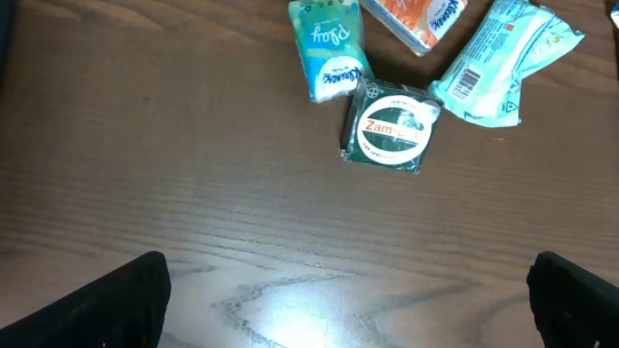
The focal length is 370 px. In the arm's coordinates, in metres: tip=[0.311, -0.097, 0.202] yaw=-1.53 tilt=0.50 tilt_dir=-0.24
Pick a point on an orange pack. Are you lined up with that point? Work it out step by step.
Orange pack: at (417, 5)
Going straight down, the gripper lands at: (306, 188)
Offset right in the image ≈ 0.079 m
Offset up in the image ≈ 0.143 m
Image right, in the arm's axes = (cos(yaw), sin(yaw)) = (cos(-1.53), sin(-1.53)) = (0.041, -0.999)
Image up, in the arm's axes = (-sin(yaw), cos(yaw)) = (0.999, 0.041)
Move = offset right × image right + offset up × image up = 0.079 × (0.041, -0.999) + 0.143 × (0.999, 0.041) = (0.146, -0.073) m
New position = tip + move = (0.311, -0.097) + (0.146, -0.073) = (0.457, -0.170) m
Length of the move = √(0.146² + (-0.073)²) = 0.163 m
Lined up (within 0.02 m)? 0.163 ≥ 0.02, so no
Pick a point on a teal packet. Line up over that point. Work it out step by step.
Teal packet: at (523, 38)
Going straight down, the gripper lands at: (306, 188)
Offset right in the image ≈ 0.164 m
Offset up in the image ≈ 0.121 m
Image right, in the arm's axes = (cos(yaw), sin(yaw)) = (cos(-1.53), sin(-1.53)) = (0.041, -0.999)
Image up, in the arm's axes = (-sin(yaw), cos(yaw)) = (0.999, 0.041)
Move = offset right × image right + offset up × image up = 0.164 × (0.041, -0.999) + 0.121 × (0.999, 0.041) = (0.128, -0.159) m
New position = tip + move = (0.311, -0.097) + (0.128, -0.159) = (0.439, -0.256) m
Length of the move = √(0.128² + (-0.159)²) = 0.204 m
Lined up before the move (within 0.02 m)? 0.204 ≥ 0.02, so no
